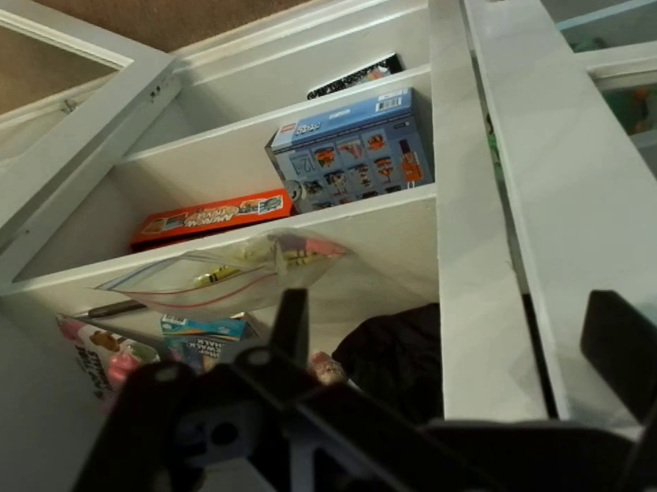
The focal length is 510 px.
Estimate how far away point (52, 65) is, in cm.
113.7
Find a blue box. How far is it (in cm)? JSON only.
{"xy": [350, 155], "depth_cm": 67.1}
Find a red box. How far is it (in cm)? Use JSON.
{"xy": [211, 216], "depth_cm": 78.5}
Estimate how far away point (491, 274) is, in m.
0.30
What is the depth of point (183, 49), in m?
1.05
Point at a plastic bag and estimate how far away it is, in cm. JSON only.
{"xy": [231, 276], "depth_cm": 39.7}
